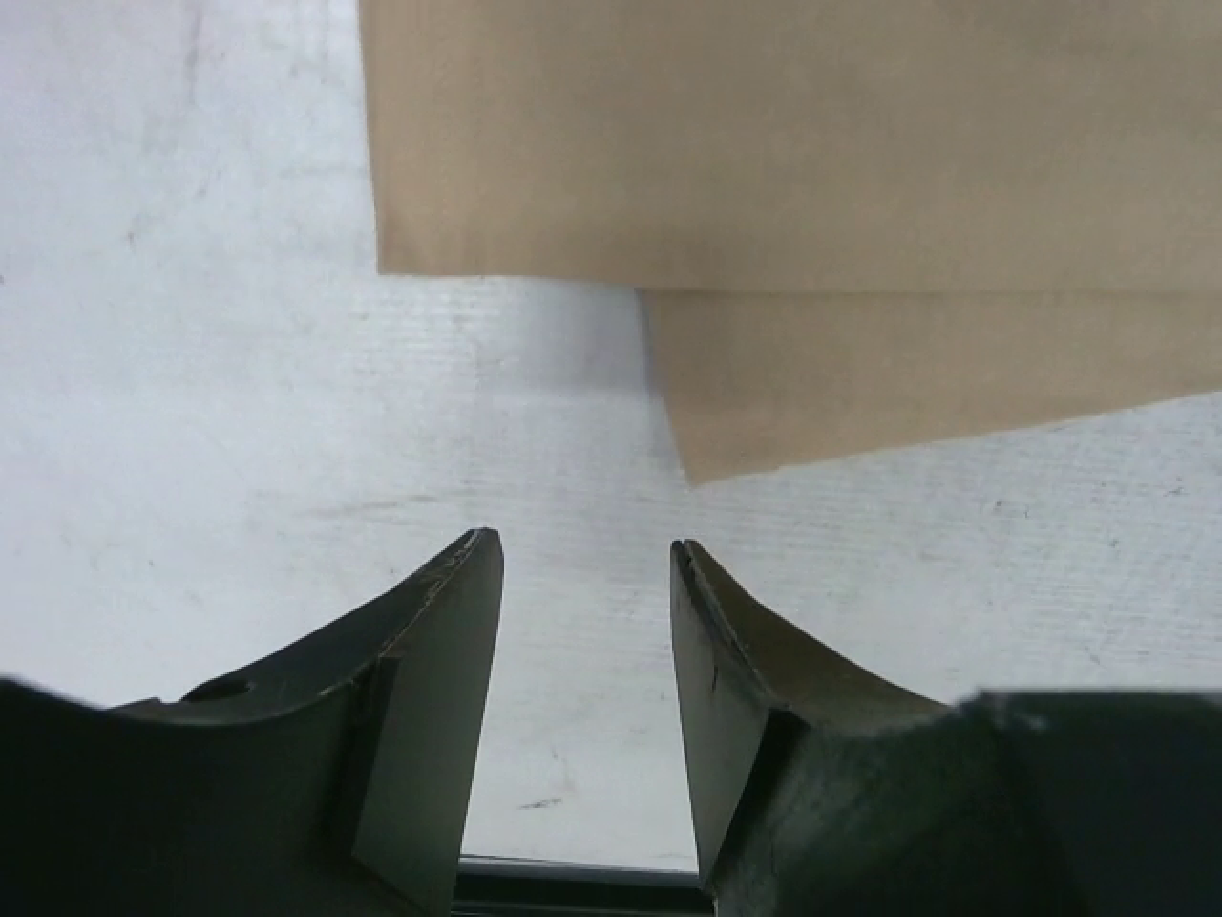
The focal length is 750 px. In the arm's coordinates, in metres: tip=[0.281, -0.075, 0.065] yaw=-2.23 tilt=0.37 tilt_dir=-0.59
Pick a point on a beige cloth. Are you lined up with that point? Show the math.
Beige cloth: at (804, 151)
Spot straight below the gripper: (596, 432)
Gap right in the picture ≈ 0.045 m
Gap up in the picture ≈ 0.069 m
Picture right, in the arm's axes = (cos(yaw), sin(yaw)) = (cos(-2.23), sin(-2.23)) = (-0.612, -0.790)
Picture up, in the arm's axes = (-sin(yaw), cos(yaw)) = (0.790, -0.612)
Move = gap right * picture right + gap up * picture up = 0.045 * (-0.612, -0.790) + 0.069 * (0.790, -0.612) = (0.027, -0.078) m
Target = tip + move = (0.281, -0.075) + (0.027, -0.078) = (0.308, -0.153) m
Length of the move = sqrt(0.027^2 + (-0.078)^2) = 0.083 m
Lined up (within 0.02 m)? 0.083 >= 0.02, so no
